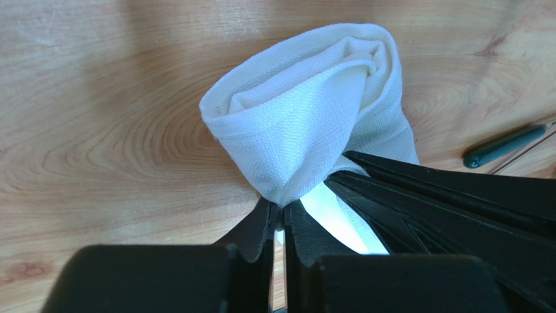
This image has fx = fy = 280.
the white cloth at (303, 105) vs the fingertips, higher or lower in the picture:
higher
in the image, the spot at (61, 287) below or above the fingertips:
below
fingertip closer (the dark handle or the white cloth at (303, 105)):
white cloth
